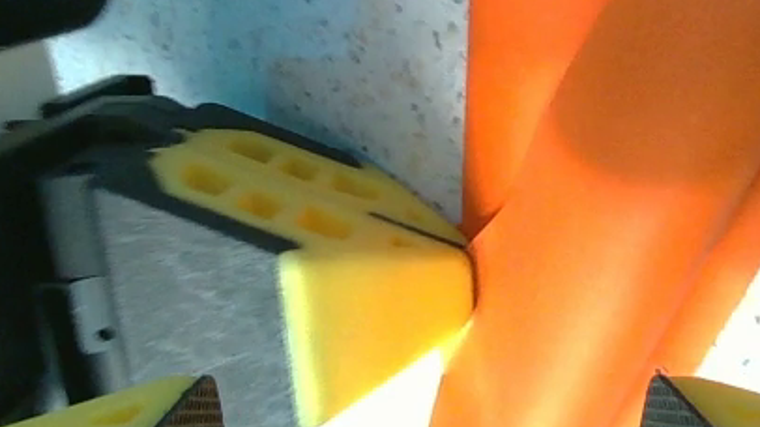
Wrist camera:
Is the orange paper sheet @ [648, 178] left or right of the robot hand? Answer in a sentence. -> Compared with the jaws, the orange paper sheet @ [648, 178] is off to the right.
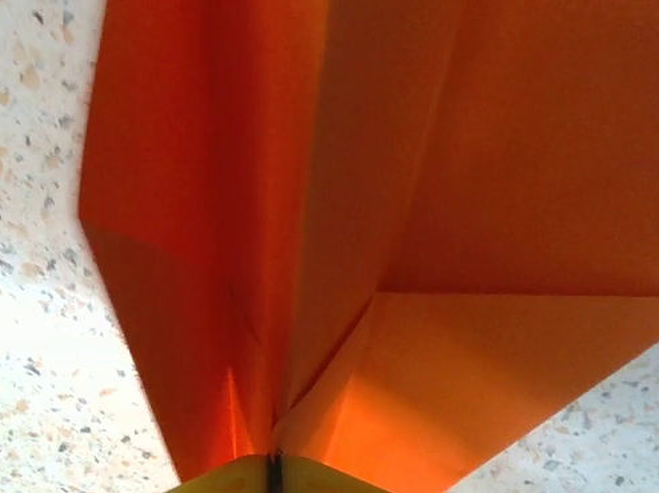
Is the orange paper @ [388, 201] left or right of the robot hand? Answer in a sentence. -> Compared with the jaws, the orange paper is off to the right.
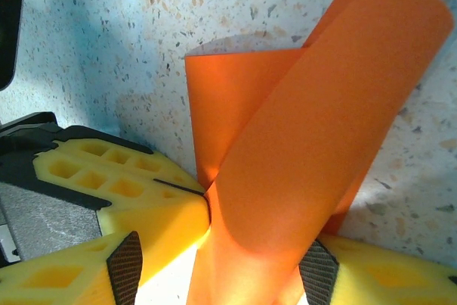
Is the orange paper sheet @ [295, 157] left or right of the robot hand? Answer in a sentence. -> Compared with the jaws, the orange paper sheet @ [295, 157] is off to the right.
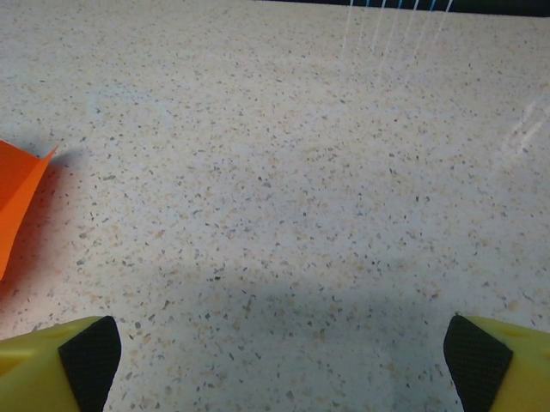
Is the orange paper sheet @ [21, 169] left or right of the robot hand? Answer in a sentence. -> Compared with the jaws, the orange paper sheet is off to the left.
